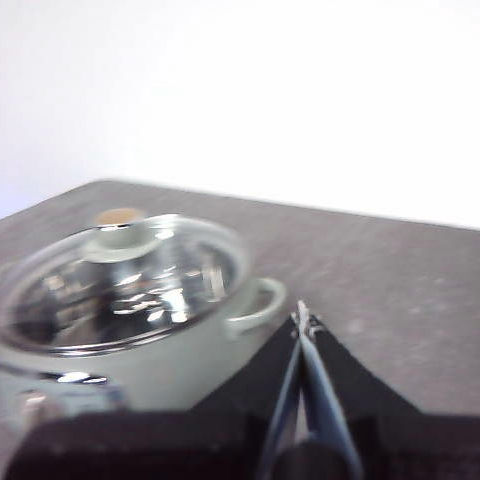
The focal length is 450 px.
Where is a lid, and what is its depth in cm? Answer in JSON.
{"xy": [131, 279], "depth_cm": 50.1}
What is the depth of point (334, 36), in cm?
74.6
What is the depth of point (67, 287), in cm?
46.5
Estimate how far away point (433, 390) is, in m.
0.47
